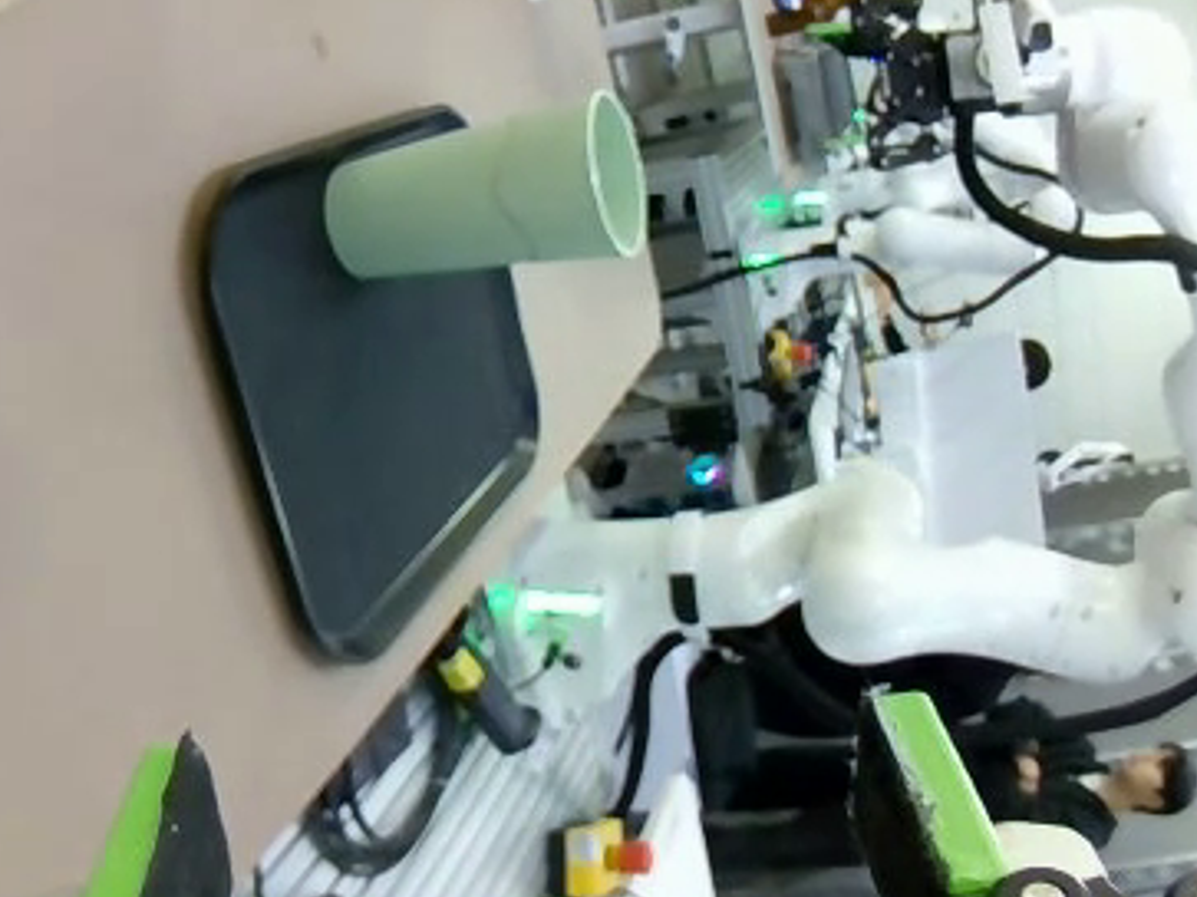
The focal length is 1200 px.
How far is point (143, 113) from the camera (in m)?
0.521
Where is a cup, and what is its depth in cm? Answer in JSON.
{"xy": [545, 186], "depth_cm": 58.5}
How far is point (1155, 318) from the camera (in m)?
4.334
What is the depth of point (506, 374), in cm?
84.2
